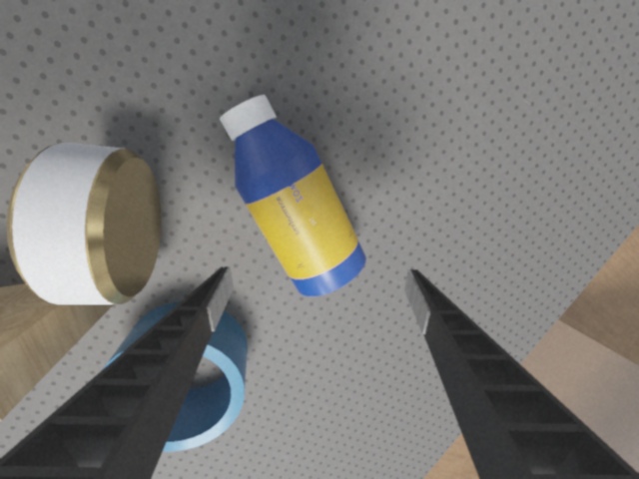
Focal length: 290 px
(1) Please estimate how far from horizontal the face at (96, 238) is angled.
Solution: 46°.
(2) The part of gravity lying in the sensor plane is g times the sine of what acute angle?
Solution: 20°.
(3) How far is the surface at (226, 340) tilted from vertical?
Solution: 0°.
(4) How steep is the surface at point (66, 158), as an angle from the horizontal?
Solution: 60°.
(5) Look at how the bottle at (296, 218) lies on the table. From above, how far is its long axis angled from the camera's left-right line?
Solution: 63°.
